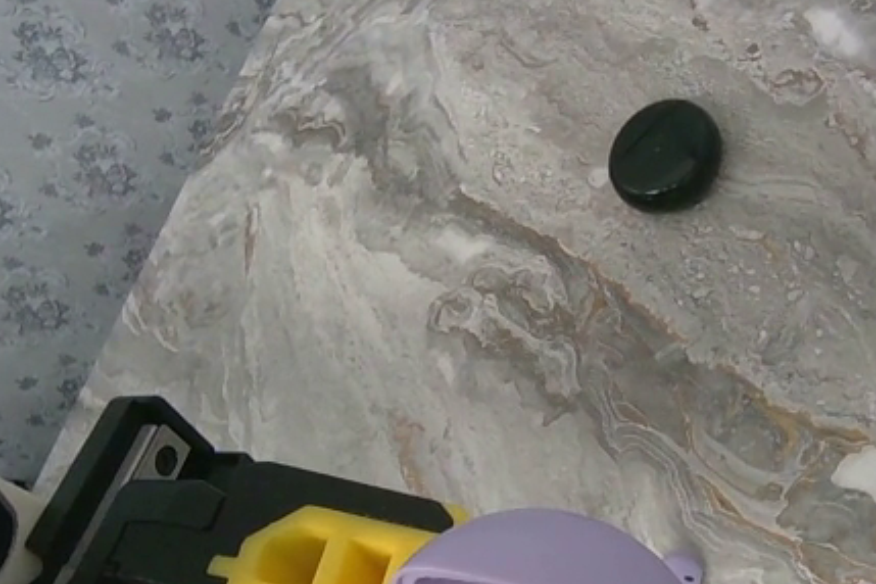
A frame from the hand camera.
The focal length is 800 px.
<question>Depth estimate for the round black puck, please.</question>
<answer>~326 mm</answer>
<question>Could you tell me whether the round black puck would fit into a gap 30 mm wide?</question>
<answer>nope</answer>
